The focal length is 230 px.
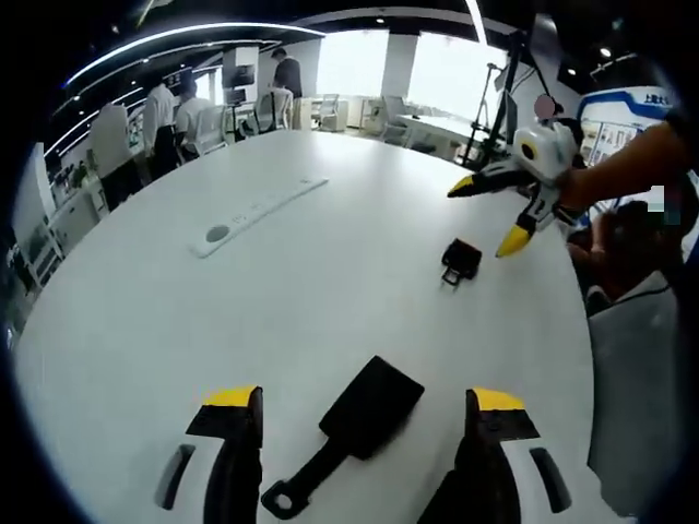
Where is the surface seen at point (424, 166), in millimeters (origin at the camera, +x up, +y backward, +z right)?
(341, -617, 191)

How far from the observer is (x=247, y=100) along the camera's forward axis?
87.20 inches

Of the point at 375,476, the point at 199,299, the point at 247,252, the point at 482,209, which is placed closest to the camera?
the point at 375,476

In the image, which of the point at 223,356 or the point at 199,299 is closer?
the point at 223,356

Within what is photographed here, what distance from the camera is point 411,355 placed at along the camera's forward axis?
0.714 feet

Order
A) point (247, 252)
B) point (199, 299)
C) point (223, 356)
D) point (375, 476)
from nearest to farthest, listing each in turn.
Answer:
1. point (375, 476)
2. point (223, 356)
3. point (199, 299)
4. point (247, 252)

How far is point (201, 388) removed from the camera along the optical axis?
0.544ft

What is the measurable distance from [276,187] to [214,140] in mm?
2366

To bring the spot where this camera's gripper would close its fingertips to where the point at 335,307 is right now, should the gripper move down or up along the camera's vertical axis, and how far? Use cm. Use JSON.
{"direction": "up", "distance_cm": 2.9}

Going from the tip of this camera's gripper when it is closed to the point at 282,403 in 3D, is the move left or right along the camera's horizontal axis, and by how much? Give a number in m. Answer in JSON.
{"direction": "left", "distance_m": 0.072}

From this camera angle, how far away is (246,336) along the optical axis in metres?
0.212

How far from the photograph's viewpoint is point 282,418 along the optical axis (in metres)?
0.163

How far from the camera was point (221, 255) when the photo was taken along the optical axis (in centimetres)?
28.6

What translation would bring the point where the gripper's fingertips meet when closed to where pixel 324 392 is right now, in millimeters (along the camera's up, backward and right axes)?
(-41, -69, -35)

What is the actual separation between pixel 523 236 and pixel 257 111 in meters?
2.945

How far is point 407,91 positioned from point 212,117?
358.5 cm

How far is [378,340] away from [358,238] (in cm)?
16.4

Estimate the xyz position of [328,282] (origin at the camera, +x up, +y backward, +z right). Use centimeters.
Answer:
(-0.3, -27.2, -3.9)

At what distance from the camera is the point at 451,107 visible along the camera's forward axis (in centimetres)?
315.6

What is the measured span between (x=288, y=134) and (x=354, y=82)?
4.419 metres

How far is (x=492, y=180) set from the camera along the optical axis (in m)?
0.265

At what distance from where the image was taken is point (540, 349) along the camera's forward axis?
0.741 ft

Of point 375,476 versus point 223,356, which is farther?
point 223,356

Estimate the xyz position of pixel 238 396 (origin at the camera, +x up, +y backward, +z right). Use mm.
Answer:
(-52, -83, -54)

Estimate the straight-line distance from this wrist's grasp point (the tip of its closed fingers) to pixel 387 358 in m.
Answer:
0.102

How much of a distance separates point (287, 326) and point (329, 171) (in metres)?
0.418

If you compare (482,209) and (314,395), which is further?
(482,209)
